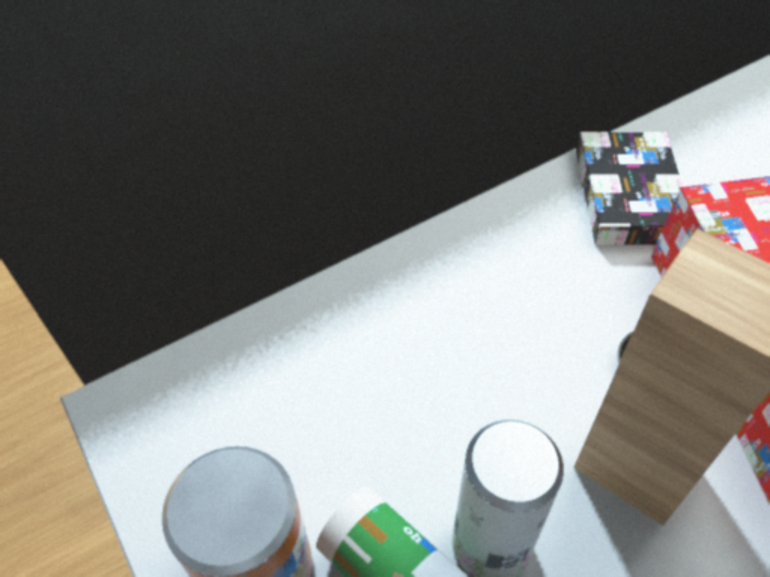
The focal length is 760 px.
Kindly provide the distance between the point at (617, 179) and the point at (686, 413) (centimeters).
31.3
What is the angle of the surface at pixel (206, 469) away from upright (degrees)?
90
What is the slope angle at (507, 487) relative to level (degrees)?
0
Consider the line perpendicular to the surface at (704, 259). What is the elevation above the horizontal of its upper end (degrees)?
90
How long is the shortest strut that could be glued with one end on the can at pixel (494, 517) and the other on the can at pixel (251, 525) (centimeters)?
9.3
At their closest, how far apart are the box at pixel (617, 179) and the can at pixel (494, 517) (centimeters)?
25.9
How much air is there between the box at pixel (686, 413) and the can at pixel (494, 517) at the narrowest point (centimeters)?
5.7
